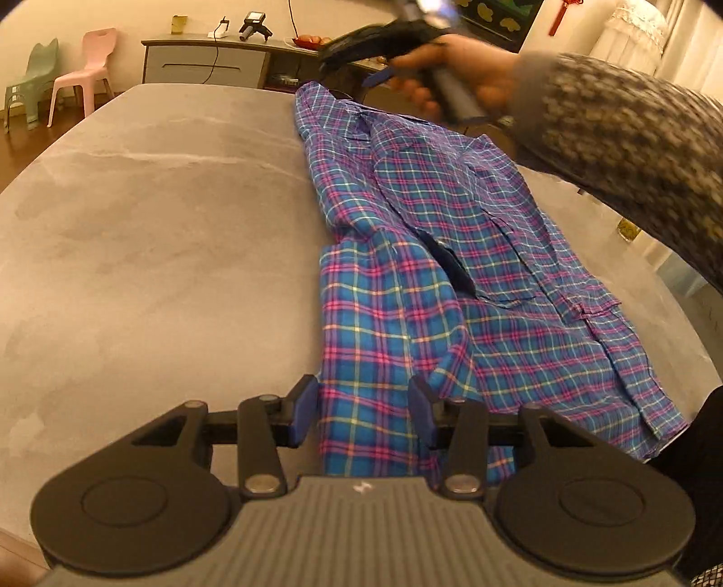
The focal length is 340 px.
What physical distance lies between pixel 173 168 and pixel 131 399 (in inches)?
9.27

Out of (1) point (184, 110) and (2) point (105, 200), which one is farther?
(1) point (184, 110)

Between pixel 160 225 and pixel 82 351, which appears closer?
pixel 82 351

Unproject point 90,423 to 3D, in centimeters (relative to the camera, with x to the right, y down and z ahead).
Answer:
(-13.5, 5.9, 11.5)

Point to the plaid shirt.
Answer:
[452, 271]

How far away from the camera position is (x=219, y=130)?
1.141 feet

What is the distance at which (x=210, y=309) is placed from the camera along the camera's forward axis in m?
0.184

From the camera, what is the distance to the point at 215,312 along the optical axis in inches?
7.22

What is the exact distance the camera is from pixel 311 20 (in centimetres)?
126.5

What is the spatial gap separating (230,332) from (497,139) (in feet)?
5.954

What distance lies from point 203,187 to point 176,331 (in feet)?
0.508

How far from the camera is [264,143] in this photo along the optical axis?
350 millimetres

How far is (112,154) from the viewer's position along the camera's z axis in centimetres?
25.5

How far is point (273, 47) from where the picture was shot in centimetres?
112.8

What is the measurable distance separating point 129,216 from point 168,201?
0.121 ft

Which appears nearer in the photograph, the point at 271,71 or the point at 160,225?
the point at 160,225

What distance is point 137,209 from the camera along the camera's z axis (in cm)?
21.6

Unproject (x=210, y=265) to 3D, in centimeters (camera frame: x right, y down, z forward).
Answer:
(-10.3, -2.5, 20.5)
